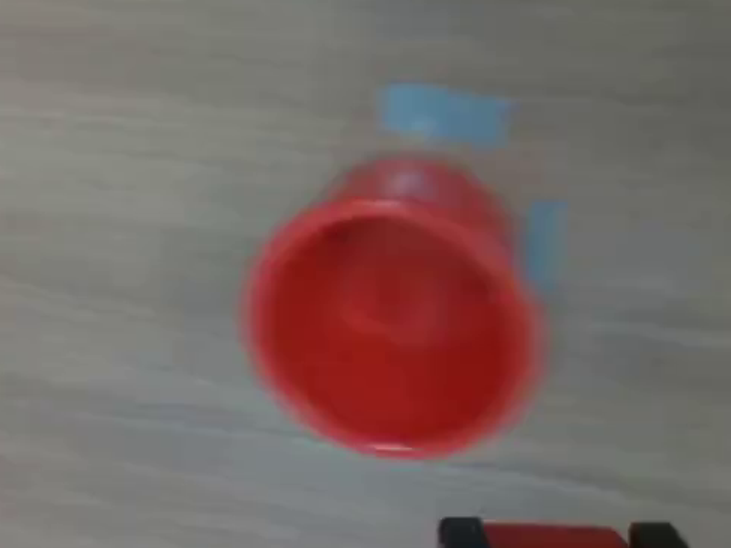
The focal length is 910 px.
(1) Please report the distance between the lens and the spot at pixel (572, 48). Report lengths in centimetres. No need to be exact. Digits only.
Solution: 32
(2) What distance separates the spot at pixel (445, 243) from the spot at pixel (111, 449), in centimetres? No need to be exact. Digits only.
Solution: 19
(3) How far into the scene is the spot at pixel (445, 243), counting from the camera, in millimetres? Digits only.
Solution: 345
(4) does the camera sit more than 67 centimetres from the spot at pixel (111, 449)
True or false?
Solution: false
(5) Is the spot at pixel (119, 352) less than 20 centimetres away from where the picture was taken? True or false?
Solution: false
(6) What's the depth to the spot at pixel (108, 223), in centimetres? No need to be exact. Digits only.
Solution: 38
